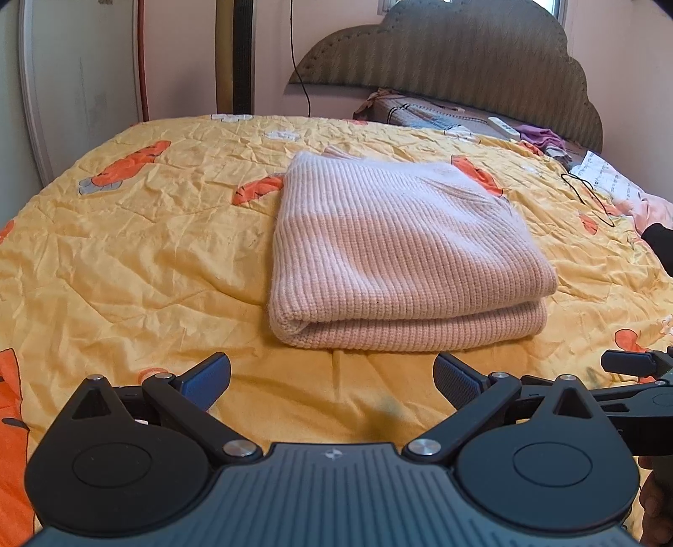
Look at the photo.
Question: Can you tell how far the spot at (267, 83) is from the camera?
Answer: 121.3 cm, roughly.

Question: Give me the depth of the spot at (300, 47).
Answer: 111.6 cm from the camera.

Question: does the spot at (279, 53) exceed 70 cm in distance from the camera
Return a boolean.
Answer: true

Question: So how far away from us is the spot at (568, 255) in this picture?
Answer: The camera is 33.8 cm from the spot at (568, 255).

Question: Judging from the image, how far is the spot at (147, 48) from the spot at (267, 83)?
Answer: It's about 65.3 cm.

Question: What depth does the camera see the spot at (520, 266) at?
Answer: Close to 20.2 cm.

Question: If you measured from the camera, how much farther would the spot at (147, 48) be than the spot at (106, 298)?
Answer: Estimated 76.9 cm.

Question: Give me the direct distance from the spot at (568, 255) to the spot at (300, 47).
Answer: About 134.7 cm.

